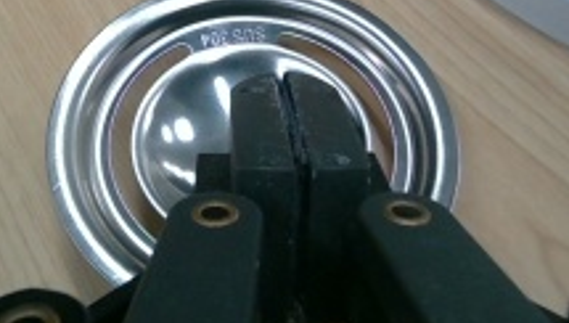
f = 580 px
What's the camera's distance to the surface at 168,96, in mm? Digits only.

99

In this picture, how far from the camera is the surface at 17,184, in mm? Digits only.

114

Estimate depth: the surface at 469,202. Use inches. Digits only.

4.3

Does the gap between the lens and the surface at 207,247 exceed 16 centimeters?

No

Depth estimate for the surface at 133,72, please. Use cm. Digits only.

9.8

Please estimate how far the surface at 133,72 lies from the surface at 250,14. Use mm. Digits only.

23

